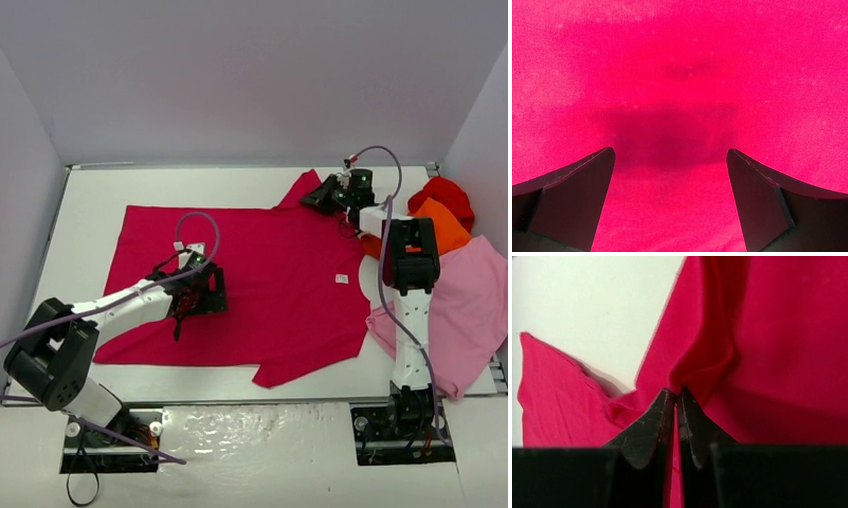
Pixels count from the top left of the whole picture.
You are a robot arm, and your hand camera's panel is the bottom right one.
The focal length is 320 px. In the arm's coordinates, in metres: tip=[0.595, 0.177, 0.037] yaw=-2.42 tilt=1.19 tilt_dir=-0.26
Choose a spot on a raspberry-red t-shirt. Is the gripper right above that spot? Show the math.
Raspberry-red t-shirt: at (800, 319)
Going straight down, the gripper lands at: (701, 392)
Offset right in the image ≈ 0.050 m
Offset up in the image ≈ 0.032 m
Image right, in the arm's axes = (cos(yaw), sin(yaw)) = (cos(-2.42), sin(-2.42)) = (-0.751, -0.661)
Image up, in the arm's axes = (-sin(yaw), cos(yaw)) = (0.661, -0.751)
Move = offset right × image right + offset up × image up = 0.050 × (-0.751, -0.661) + 0.032 × (0.661, -0.751) = (-0.016, -0.057) m
New position = tip + move = (0.595, 0.177) + (-0.016, -0.057) = (0.579, 0.120) m
Length of the move = √((-0.016)² + (-0.057)²) = 0.059 m
Lined up (within 0.02 m)? 0.059 ≥ 0.02, so no
